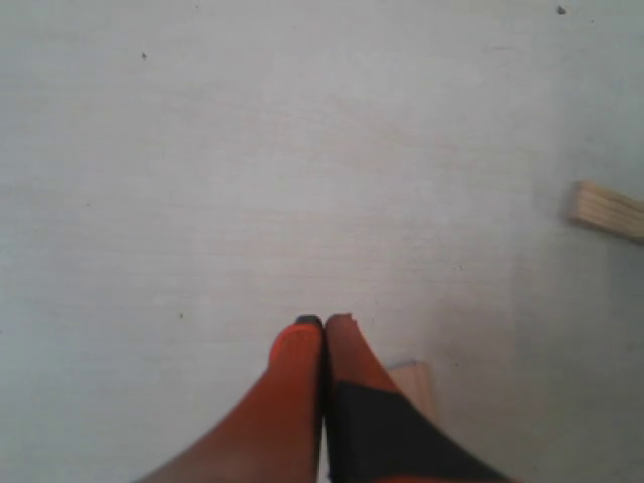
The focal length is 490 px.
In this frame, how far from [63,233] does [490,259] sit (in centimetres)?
19.2

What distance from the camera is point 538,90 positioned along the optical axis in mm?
272

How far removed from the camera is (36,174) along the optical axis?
0.636ft

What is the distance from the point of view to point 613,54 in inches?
11.48

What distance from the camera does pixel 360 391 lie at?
82 millimetres

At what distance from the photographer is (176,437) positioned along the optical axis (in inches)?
7.63

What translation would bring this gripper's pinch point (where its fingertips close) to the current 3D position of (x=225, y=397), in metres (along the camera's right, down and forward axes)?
(-0.040, 0.040, 0.082)

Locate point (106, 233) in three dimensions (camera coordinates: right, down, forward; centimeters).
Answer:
(-8.5, 0.6, 19.8)

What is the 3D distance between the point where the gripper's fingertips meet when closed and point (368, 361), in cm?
2.8

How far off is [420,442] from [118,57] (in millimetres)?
198

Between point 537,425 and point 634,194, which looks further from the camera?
point 634,194

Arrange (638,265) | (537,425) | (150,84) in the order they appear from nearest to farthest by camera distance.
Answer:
1. (150,84)
2. (537,425)
3. (638,265)

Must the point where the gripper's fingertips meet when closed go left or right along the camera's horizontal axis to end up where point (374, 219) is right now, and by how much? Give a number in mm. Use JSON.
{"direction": "right", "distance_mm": 24}

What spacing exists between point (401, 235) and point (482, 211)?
0.05 meters

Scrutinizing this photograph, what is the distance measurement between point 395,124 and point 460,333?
0.345 feet

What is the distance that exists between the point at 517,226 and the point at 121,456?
0.675 ft

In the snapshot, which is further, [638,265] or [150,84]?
[638,265]

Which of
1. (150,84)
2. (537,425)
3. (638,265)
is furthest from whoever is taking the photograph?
(638,265)

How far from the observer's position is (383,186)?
0.775ft

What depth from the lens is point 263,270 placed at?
0.700 ft

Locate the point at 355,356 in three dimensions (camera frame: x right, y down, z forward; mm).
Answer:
(7, 26, 94)

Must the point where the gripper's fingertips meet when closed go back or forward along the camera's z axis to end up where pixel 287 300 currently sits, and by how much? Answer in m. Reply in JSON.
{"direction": "forward", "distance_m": 0.095}

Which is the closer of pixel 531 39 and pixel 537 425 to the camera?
pixel 537 425

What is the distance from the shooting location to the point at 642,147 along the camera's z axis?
28.7 cm

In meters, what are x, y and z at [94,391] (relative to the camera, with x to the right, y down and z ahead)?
(-0.085, 0.065, 0.188)

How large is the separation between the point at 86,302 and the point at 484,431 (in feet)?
0.60

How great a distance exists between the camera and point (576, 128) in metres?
0.28
